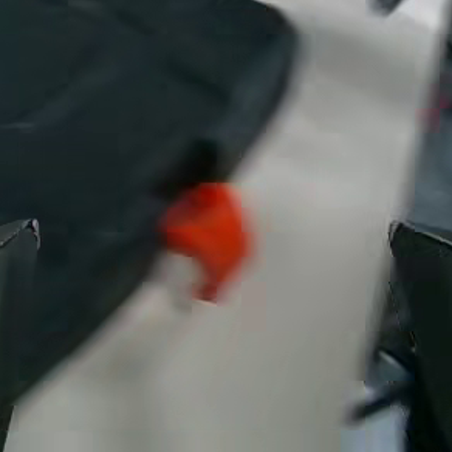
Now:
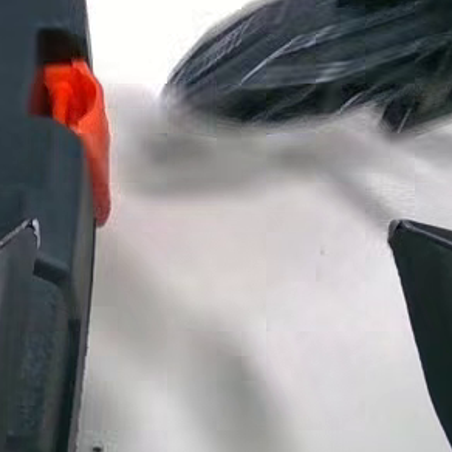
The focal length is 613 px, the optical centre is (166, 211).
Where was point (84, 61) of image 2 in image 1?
moved
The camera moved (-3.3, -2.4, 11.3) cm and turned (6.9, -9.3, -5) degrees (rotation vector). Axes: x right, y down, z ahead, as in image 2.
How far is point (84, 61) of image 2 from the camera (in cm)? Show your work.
Same point in image 1: it moved, so can't triangulate
Depth by eye ≈ 15.7 cm
